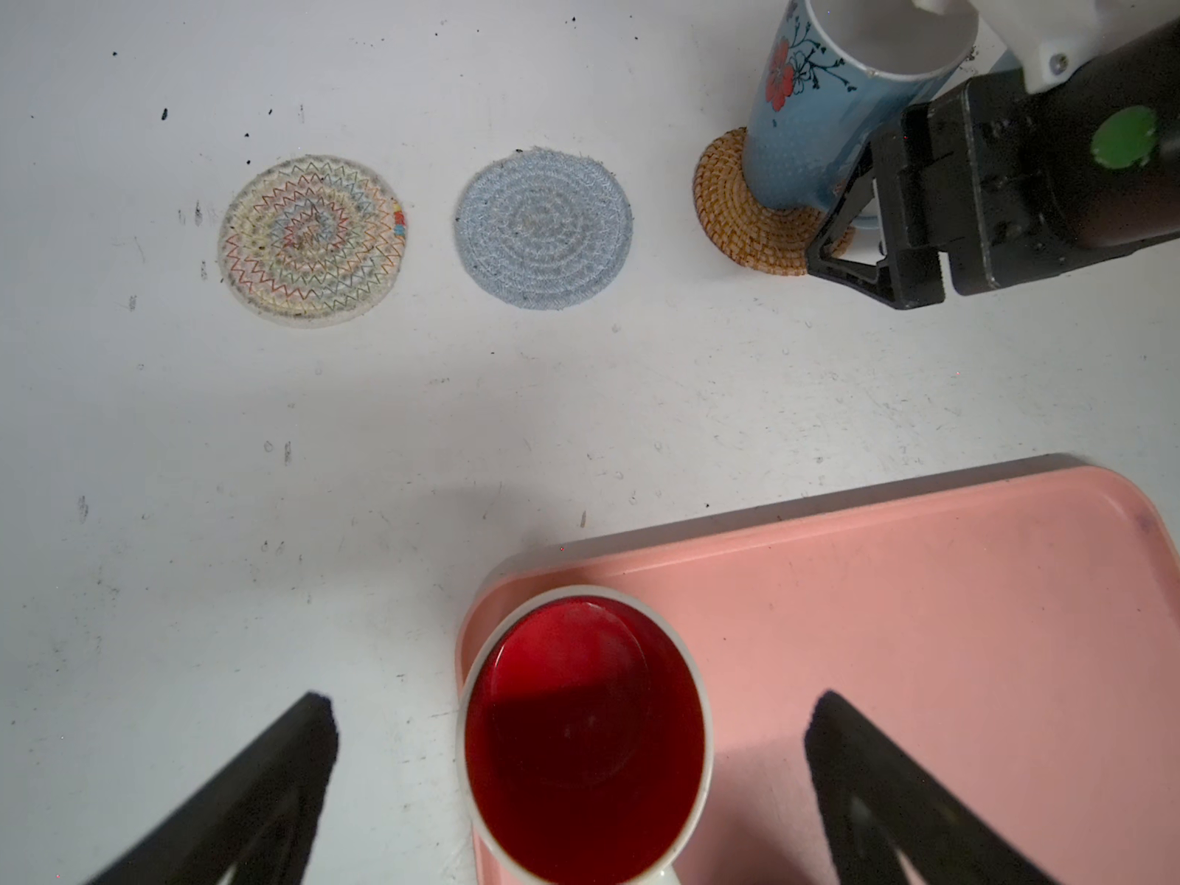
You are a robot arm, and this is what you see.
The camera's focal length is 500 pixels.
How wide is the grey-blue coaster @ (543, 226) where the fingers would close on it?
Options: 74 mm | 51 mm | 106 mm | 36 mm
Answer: 106 mm
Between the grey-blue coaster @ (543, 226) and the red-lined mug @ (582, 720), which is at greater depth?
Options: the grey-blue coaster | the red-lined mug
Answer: the grey-blue coaster
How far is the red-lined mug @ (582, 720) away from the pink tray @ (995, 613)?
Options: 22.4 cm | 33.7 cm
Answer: 22.4 cm
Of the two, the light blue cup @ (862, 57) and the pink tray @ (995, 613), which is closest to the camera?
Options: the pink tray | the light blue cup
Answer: the light blue cup
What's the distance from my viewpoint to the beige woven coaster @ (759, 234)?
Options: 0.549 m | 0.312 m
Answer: 0.312 m
